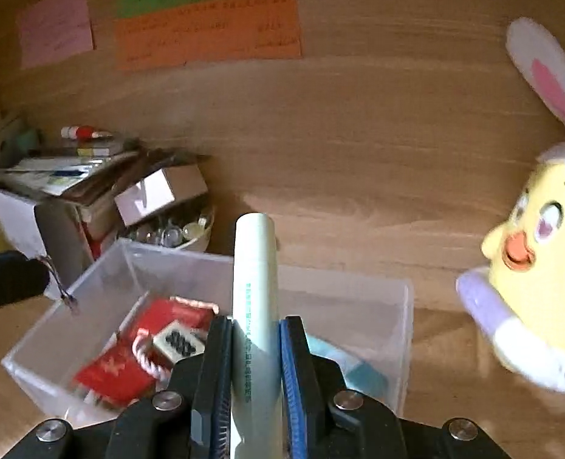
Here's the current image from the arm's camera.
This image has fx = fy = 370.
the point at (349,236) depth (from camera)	40 cm.
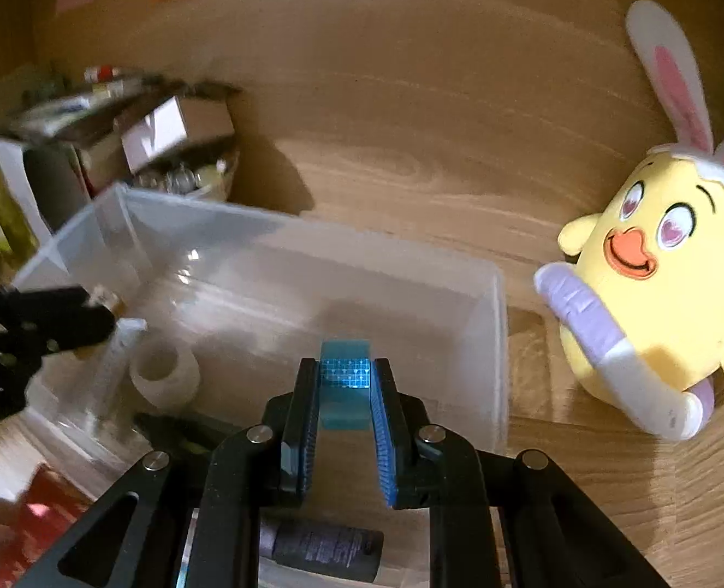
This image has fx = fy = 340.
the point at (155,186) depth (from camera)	22 cm.
